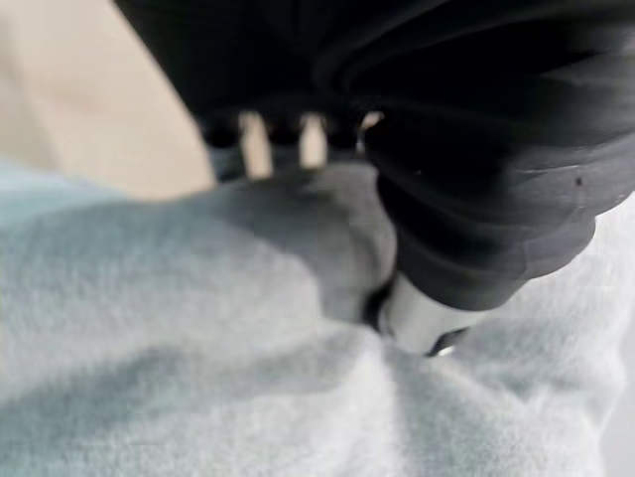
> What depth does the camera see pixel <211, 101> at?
3 inches
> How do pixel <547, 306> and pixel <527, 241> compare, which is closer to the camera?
Pixel <527, 241>
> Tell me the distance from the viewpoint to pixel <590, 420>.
4 inches
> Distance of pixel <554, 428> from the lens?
4 inches
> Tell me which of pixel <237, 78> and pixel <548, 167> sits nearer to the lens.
Pixel <548, 167>
